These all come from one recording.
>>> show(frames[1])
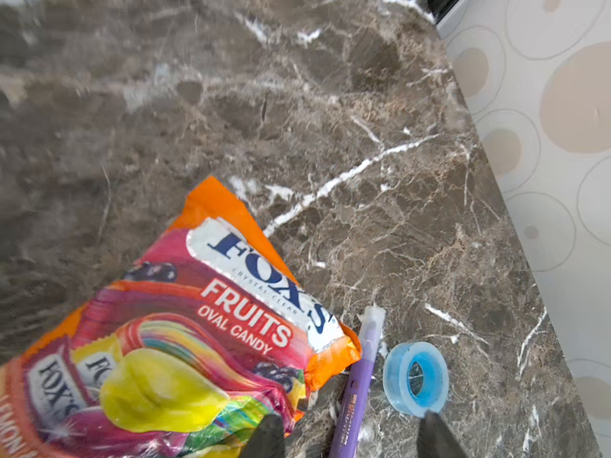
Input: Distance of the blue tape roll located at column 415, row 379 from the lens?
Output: 8.9 in
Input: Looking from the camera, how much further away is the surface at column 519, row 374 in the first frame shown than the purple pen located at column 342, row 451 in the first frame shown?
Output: 3.8 in
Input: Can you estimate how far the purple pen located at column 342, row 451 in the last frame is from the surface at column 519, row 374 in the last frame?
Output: 8.4 in
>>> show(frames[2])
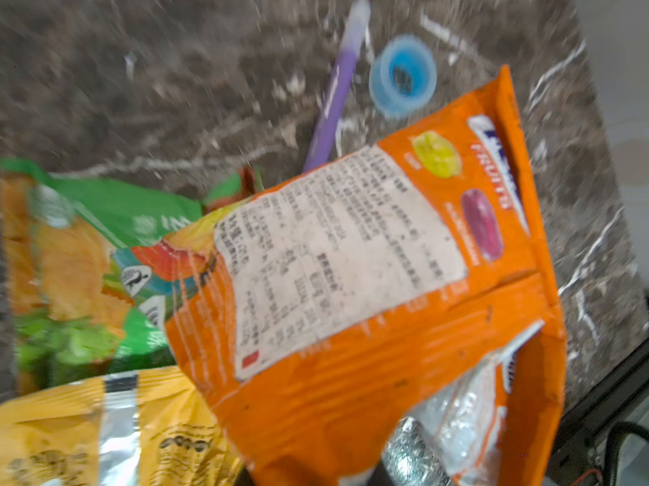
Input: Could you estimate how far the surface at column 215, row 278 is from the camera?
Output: 2.9 in
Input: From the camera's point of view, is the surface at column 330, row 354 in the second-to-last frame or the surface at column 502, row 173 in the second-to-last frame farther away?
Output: The surface at column 502, row 173 in the second-to-last frame
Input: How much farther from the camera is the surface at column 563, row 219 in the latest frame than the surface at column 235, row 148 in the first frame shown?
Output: 2.6 in
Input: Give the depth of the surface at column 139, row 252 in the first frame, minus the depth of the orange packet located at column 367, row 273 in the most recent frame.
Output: 5.0 in
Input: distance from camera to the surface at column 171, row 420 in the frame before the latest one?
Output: 5.3 in
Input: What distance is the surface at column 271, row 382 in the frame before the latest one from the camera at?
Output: 5.8 in
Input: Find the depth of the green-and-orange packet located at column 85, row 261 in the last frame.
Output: 5.2 in
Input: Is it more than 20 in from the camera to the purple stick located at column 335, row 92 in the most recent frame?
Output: No
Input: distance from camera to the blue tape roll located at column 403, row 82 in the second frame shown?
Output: 8.6 in
